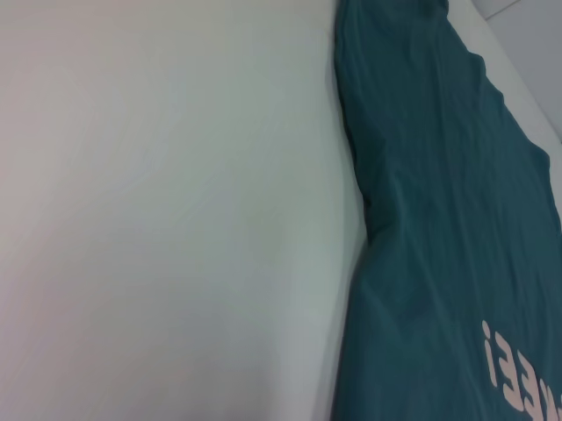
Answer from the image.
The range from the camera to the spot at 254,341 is 7.9 inches.
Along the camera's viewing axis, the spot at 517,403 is 15.0 inches out.
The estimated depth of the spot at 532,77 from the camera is 42.1 inches.
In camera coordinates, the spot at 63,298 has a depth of 5.8 inches.
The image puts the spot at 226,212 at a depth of 8.5 inches.
